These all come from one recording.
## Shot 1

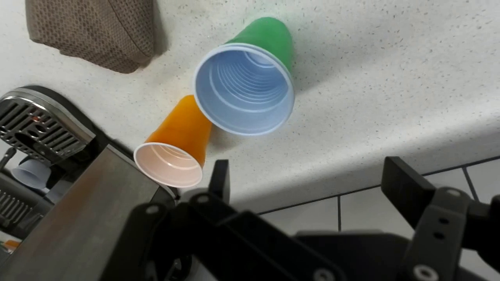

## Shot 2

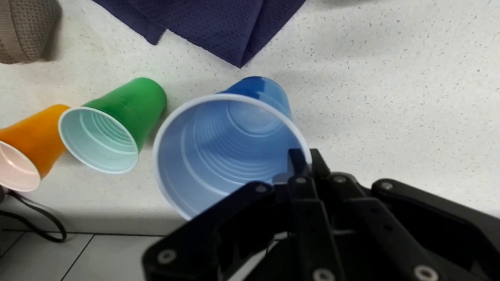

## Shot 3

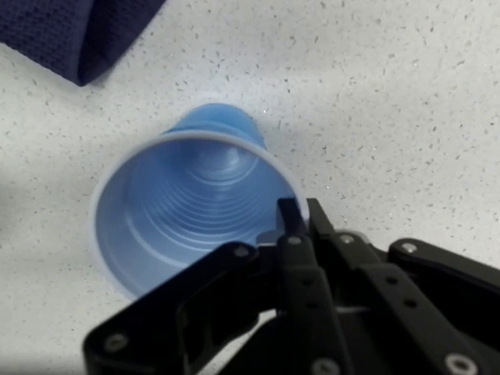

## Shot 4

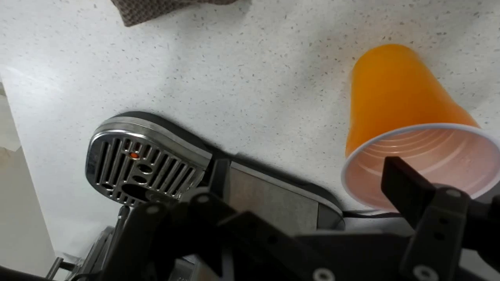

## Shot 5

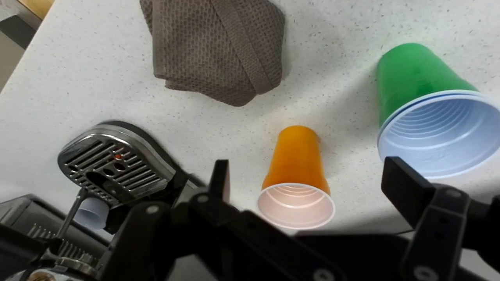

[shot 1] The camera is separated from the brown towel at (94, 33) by 13.0 in.
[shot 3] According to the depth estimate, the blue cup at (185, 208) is 8.9 in from the camera.
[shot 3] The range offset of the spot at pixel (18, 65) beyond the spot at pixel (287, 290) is 6.4 in.
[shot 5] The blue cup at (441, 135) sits 10.4 in from the camera.
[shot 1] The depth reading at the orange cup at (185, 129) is 14.0 in.
